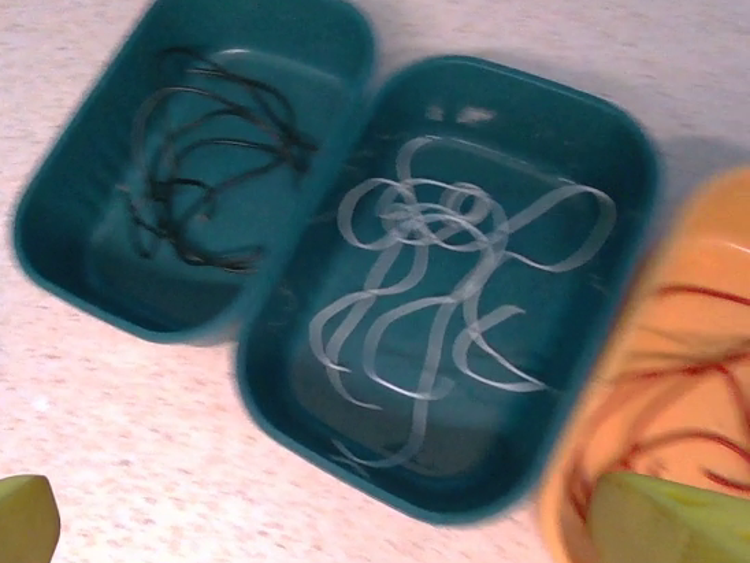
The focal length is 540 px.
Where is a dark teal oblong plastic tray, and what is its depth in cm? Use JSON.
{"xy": [523, 134], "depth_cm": 33.4}
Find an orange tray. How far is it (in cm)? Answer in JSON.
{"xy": [663, 411], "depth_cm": 29.8}
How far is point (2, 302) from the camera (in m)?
0.378
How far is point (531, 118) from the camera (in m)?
0.321
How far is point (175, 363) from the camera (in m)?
0.348
